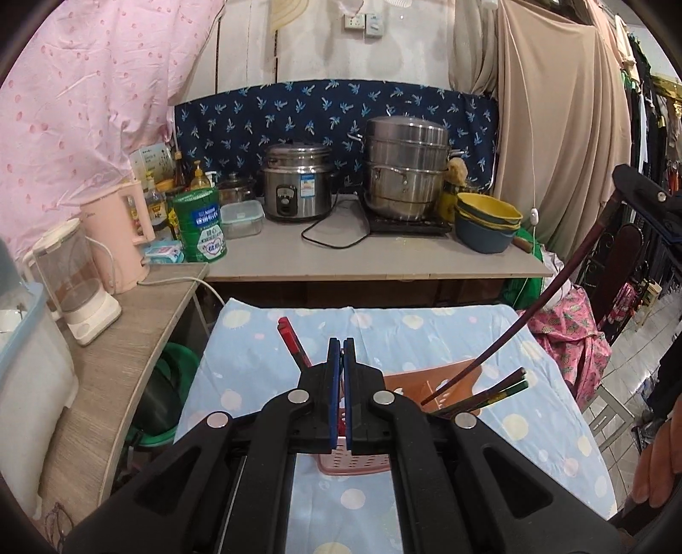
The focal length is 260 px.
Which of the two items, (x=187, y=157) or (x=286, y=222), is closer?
(x=286, y=222)

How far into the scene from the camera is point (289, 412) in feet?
0.228

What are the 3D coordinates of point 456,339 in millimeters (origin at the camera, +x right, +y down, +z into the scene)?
(229, 124, 477)

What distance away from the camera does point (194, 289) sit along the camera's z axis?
1.710 feet

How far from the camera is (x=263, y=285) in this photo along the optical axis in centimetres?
65.5

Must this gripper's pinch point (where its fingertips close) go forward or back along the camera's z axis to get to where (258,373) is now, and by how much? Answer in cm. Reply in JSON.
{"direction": "forward", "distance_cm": 25.9}

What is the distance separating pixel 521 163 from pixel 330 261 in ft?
3.130

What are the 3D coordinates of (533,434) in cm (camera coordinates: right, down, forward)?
(31.1, 25.7, 28.0)

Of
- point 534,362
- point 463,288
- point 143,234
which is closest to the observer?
point 534,362

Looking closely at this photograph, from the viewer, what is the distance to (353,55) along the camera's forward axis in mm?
843

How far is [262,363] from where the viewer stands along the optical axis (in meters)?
0.408

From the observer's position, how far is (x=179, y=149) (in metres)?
0.923

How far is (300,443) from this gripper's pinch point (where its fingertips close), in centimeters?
6.8

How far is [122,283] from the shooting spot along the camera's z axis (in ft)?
1.524

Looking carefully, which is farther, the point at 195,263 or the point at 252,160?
the point at 252,160

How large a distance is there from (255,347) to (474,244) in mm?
695

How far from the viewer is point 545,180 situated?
2.943 feet

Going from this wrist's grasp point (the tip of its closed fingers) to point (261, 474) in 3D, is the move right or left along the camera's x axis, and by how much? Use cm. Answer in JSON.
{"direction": "left", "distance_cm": 1.8}

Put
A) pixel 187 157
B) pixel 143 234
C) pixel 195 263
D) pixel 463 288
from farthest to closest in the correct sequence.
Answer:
pixel 187 157 > pixel 463 288 > pixel 195 263 > pixel 143 234

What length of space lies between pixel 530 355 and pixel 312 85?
112.5 cm

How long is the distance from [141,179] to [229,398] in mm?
894

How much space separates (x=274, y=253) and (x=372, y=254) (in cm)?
26.6

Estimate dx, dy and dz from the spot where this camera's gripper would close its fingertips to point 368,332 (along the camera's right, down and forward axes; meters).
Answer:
(0.051, 0.070, 0.357)

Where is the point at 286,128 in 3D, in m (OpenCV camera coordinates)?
(-0.223, -0.603, 0.928)

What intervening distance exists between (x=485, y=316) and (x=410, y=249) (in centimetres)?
29.8

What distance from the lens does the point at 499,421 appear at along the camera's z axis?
0.315 m

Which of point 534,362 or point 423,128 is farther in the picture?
point 423,128
